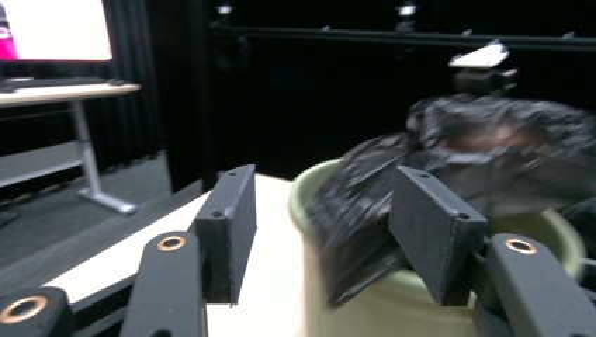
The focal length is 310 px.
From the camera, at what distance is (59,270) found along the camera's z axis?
4.506 feet

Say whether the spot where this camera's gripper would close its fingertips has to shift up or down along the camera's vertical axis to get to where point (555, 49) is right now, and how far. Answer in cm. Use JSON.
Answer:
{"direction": "up", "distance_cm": 39.4}

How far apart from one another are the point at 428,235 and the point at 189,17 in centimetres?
175.5

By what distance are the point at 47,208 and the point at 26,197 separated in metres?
0.276

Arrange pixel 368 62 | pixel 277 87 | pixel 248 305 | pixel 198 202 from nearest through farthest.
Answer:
pixel 248 305
pixel 198 202
pixel 368 62
pixel 277 87

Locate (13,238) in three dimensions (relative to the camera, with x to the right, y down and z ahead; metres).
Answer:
(-1.479, 0.360, 1.574)

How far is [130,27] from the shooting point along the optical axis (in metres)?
2.310

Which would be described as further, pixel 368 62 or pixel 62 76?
pixel 62 76

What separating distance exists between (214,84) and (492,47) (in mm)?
1556

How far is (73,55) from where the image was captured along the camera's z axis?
1641 millimetres

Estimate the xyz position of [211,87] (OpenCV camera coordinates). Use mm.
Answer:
(-486, -455, 1710)

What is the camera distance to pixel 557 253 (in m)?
0.217

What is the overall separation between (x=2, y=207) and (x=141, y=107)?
3.678ft

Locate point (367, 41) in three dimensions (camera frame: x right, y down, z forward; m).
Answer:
(0.282, -0.517, 1.235)

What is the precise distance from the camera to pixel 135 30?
234.9 centimetres

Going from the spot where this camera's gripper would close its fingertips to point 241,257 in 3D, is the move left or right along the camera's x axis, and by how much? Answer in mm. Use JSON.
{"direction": "left", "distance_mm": 25}

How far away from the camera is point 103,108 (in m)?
2.260

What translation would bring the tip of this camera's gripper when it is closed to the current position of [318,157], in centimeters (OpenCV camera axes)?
(9.8, -6.5, 152.2)

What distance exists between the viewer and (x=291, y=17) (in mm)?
1423

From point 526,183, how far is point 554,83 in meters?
1.242

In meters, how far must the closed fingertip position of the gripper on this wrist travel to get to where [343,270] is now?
0.081

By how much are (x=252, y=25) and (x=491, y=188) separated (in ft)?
5.149

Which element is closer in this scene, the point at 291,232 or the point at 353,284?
the point at 353,284

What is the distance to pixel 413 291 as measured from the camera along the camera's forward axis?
16.7 centimetres

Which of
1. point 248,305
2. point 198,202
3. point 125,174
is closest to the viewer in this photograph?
point 248,305

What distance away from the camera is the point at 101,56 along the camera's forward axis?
5.765ft

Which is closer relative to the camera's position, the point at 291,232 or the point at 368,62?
the point at 291,232
